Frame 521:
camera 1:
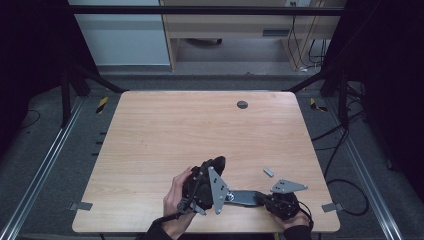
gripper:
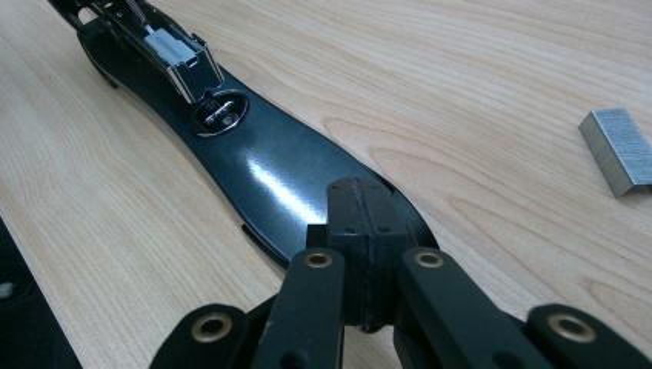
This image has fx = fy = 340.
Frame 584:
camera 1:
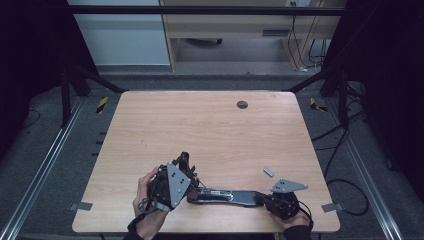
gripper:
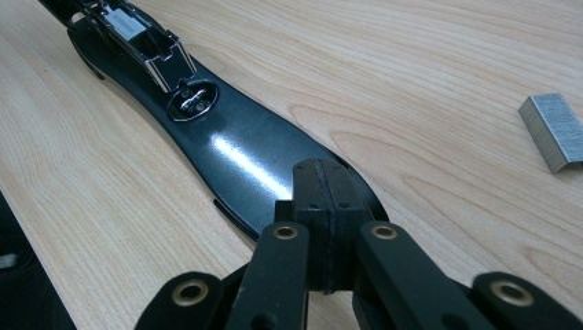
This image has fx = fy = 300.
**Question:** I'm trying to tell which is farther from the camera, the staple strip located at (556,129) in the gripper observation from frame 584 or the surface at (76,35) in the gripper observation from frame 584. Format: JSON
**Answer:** {"result": "surface at (76,35) in the gripper observation from frame 584"}

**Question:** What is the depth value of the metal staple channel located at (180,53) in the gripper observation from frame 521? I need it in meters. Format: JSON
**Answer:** {"result_m": 0.128}

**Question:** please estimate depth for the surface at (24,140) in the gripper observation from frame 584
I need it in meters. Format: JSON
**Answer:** {"result_m": 0.176}

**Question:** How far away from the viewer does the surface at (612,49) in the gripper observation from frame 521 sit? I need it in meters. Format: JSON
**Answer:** {"result_m": 0.159}

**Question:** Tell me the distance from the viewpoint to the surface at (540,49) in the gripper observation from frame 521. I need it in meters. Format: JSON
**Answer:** {"result_m": 0.165}

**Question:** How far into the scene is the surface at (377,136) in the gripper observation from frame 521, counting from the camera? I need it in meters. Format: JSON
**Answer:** {"result_m": 0.151}

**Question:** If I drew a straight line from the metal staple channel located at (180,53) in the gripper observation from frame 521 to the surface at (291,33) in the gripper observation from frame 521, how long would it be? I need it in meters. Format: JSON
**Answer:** {"result_m": 0.089}

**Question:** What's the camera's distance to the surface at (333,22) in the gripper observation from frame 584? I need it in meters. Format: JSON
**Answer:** {"result_m": 0.191}

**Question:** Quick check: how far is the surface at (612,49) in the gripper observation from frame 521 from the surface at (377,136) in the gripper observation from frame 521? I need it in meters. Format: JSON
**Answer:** {"result_m": 0.122}

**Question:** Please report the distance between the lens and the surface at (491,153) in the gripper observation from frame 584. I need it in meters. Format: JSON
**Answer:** {"result_m": 0.130}

